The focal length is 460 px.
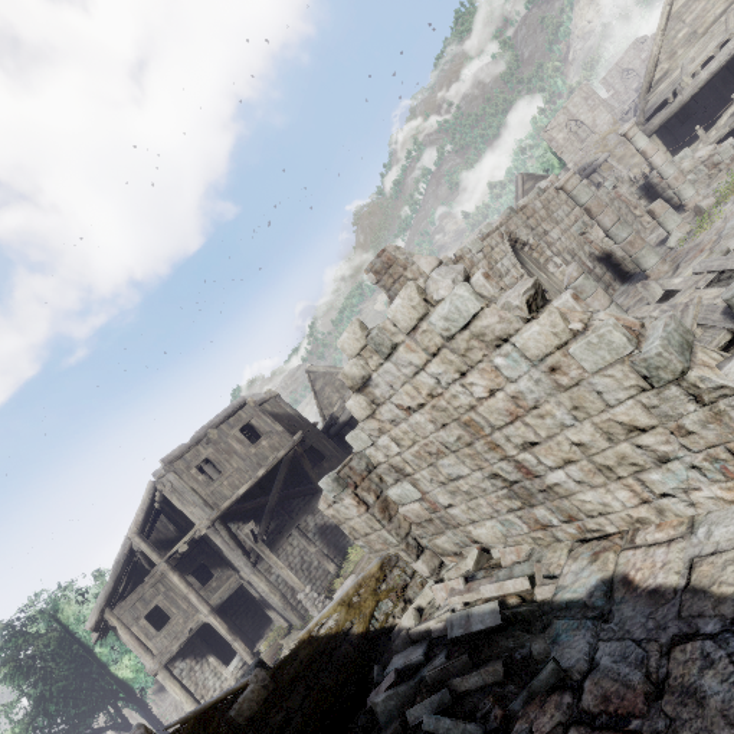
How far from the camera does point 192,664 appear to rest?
21433mm

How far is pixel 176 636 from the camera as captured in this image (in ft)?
65.3

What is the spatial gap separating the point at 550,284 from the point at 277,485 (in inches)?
551

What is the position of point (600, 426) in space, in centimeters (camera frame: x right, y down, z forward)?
(257, 66, 484)

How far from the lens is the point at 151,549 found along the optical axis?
19.0 m

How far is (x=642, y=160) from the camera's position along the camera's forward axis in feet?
157

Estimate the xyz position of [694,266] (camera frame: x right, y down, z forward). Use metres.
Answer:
(6.89, -2.07, 9.42)

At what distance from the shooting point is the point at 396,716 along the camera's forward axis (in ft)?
18.2

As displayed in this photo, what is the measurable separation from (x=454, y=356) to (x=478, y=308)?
797 mm

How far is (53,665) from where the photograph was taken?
2577cm

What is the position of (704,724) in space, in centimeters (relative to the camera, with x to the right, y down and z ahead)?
(245, 259, 301)

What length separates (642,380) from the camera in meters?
4.30

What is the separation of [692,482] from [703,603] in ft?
4.04

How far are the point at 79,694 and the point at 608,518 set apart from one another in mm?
32364

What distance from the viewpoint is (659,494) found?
4829 mm

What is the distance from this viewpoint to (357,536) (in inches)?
358

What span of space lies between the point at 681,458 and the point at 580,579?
6.44 ft

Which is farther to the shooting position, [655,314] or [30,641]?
[30,641]

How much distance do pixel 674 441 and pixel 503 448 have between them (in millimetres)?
2005

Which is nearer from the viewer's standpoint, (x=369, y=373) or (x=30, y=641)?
(x=369, y=373)

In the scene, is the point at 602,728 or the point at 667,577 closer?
the point at 602,728

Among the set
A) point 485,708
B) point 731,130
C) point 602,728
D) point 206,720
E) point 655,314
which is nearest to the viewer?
point 602,728

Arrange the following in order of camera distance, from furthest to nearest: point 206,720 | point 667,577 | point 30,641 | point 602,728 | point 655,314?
point 30,641 > point 655,314 > point 206,720 > point 667,577 > point 602,728
